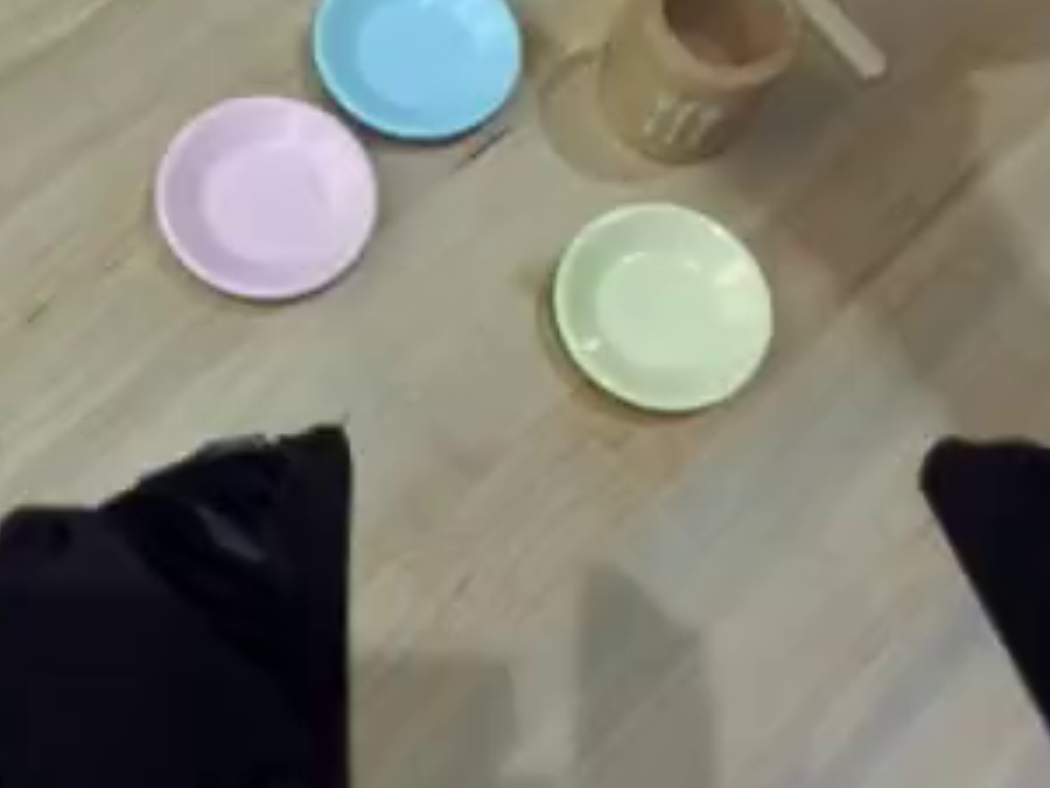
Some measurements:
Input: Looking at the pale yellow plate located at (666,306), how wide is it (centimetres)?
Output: 8.1 centimetres.
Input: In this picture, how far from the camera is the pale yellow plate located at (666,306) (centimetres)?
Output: 46.6 centimetres.
